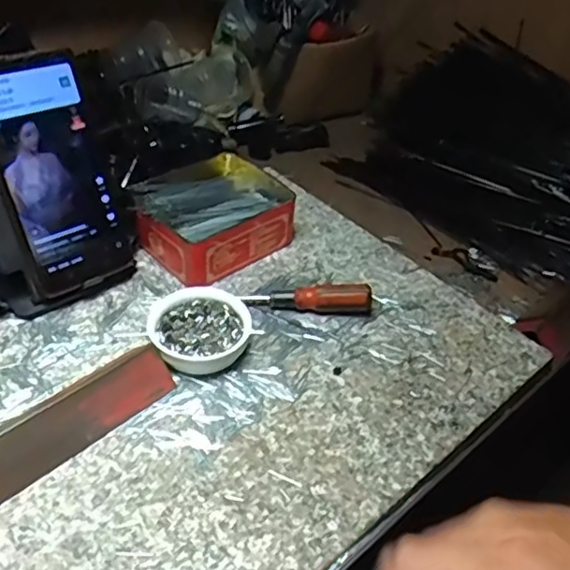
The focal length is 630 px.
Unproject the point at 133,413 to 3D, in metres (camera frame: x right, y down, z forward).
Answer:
(-0.102, 0.087, 0.428)

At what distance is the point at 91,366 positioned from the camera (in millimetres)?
459

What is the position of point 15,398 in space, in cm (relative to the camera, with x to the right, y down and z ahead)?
(-18.2, 7.7, 43.1)

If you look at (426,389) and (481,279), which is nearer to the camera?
(426,389)

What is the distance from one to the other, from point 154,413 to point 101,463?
49 millimetres

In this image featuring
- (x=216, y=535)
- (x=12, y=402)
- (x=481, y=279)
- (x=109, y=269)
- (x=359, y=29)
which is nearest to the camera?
(x=216, y=535)

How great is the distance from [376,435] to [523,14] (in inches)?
23.84

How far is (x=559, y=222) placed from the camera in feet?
2.058

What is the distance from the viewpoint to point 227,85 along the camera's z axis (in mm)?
819

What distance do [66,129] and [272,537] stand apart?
31.9cm

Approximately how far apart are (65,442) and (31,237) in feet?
0.513

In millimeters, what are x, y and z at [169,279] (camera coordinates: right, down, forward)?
(-97, -5, 536)

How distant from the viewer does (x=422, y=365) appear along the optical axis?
48.3cm

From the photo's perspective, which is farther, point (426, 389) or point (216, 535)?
point (426, 389)

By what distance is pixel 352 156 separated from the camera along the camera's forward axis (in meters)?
0.775

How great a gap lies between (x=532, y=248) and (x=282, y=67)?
35.1 centimetres

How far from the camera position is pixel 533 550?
227mm

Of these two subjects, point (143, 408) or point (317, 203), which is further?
point (317, 203)

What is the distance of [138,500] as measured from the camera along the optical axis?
0.380 m

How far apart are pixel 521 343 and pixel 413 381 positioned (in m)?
0.106

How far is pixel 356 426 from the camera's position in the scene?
1.422 feet

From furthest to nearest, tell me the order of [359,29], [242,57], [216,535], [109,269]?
[359,29] > [242,57] > [109,269] > [216,535]

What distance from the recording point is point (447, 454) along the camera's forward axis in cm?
42.2
